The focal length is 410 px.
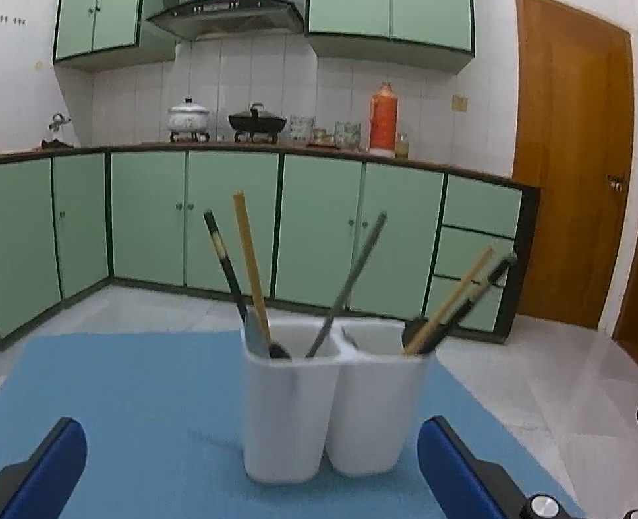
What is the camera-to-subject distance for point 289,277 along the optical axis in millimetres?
1958

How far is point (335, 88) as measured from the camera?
2237 mm

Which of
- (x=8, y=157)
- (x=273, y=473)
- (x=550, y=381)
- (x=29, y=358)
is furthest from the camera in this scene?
(x=550, y=381)

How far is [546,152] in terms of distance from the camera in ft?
7.08

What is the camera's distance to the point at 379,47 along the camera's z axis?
1863 mm

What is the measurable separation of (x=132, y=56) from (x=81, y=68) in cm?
44.6

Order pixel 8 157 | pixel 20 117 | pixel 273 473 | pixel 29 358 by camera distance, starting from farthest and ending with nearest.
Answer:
pixel 20 117 > pixel 8 157 > pixel 29 358 > pixel 273 473

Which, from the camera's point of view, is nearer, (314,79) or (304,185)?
(304,185)

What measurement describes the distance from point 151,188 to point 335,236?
958 mm

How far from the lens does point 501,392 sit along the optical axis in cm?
147.4

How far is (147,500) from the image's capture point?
259 millimetres

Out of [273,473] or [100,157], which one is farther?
[100,157]

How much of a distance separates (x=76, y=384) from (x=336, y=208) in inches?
60.67

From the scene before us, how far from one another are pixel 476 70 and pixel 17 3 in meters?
2.66

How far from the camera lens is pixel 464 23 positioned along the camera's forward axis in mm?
1630

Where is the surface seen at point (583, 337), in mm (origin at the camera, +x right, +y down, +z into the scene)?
(1725, 421, 2176)

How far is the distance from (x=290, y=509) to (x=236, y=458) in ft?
0.25

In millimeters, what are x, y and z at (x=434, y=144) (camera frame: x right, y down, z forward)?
(679, -676, 2242)

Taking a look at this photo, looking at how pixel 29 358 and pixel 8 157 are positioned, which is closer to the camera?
pixel 29 358

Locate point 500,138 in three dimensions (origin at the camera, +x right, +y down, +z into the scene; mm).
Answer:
(1089, -734, 2172)

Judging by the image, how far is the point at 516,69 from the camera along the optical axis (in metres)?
2.06

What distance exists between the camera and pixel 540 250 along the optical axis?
2308 millimetres

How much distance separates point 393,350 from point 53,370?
1.299 ft
